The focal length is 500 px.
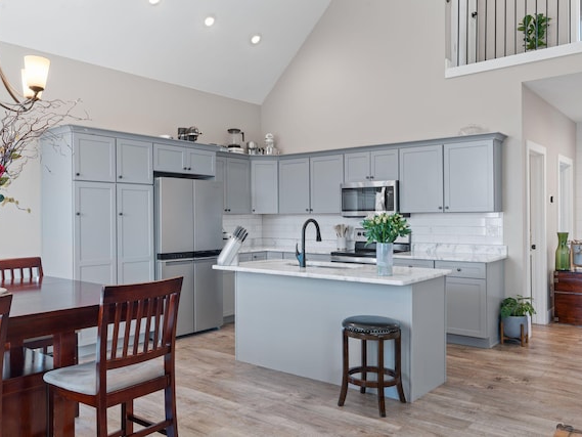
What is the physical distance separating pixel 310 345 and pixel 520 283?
2711 mm

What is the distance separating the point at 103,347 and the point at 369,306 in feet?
6.89

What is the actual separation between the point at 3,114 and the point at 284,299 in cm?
323

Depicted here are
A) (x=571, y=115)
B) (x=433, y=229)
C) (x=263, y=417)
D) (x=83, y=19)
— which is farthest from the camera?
(x=571, y=115)

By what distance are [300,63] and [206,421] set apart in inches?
215

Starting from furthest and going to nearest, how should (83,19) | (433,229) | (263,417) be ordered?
(433,229), (83,19), (263,417)

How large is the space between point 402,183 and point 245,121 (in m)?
2.75

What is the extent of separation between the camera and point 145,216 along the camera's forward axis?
5.27 m

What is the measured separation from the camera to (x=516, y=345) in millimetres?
5110

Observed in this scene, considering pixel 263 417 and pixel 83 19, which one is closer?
pixel 263 417

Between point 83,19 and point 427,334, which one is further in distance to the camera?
point 83,19

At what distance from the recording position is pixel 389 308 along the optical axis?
3616 mm

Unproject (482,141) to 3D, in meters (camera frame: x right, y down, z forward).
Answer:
(2.03, -0.81, 5.32)

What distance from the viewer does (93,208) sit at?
479 centimetres

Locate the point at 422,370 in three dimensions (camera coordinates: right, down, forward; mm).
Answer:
(959, 1108, 3635)

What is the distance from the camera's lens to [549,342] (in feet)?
17.1

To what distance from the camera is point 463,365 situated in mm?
4413

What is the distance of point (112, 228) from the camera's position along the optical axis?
4958 millimetres

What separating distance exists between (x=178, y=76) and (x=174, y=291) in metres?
4.51

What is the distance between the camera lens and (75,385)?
220 centimetres

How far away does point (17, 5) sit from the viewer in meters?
4.49

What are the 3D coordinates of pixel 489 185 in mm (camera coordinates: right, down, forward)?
(2095, -346, 5297)

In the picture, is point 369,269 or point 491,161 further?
point 491,161
